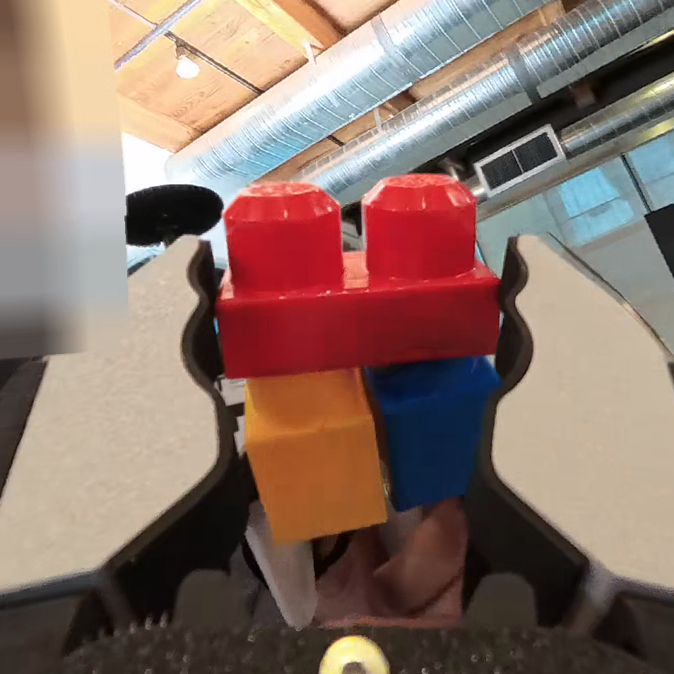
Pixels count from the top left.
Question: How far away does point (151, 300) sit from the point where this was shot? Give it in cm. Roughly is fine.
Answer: about 10cm

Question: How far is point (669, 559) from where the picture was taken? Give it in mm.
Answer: about 64mm

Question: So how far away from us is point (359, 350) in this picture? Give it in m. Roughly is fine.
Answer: about 0.13m

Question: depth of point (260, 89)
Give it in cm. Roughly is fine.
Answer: about 372cm

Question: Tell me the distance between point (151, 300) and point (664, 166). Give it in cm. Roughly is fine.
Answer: about 561cm

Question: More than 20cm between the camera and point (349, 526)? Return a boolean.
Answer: false

